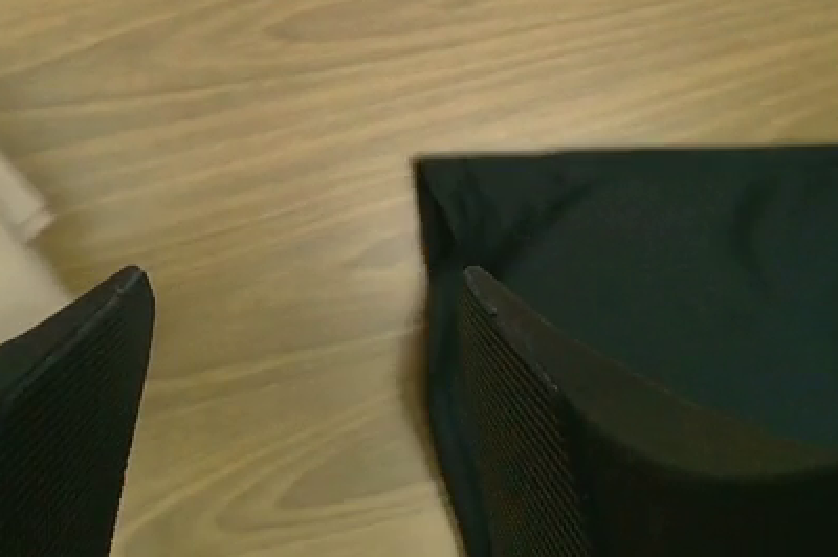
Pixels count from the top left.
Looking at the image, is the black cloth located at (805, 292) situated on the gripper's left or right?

Right, I think.

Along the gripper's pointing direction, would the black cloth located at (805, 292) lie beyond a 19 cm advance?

no

